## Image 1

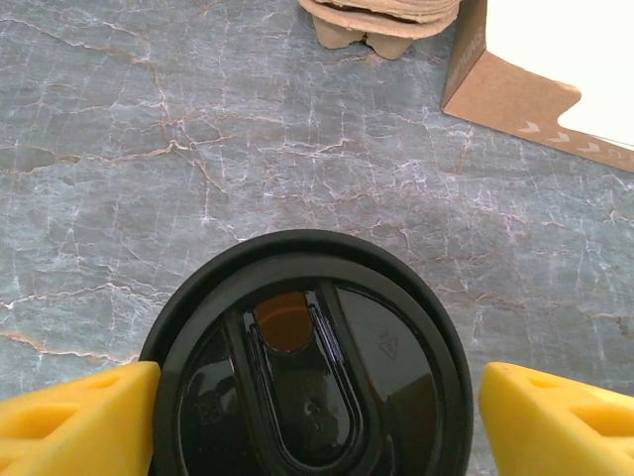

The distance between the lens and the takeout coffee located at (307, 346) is 11 cm.
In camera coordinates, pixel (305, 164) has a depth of 24 cm.
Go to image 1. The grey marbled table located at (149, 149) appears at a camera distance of 23 cm.
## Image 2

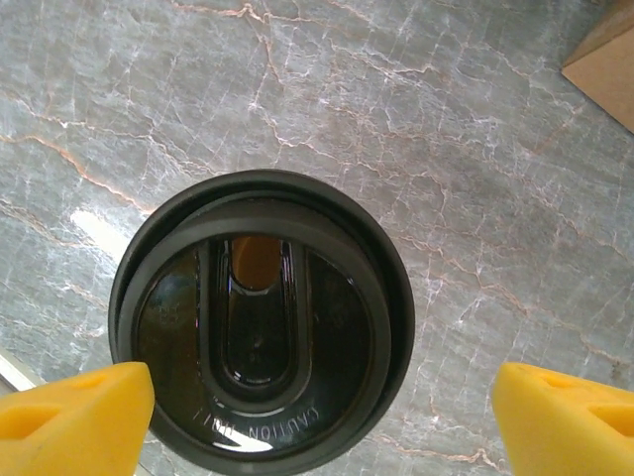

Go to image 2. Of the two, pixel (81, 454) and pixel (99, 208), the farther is pixel (99, 208).
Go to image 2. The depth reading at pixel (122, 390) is 8 cm.
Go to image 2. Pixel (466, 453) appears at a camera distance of 23 cm.
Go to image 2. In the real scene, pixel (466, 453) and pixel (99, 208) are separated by 26 cm, point to point.
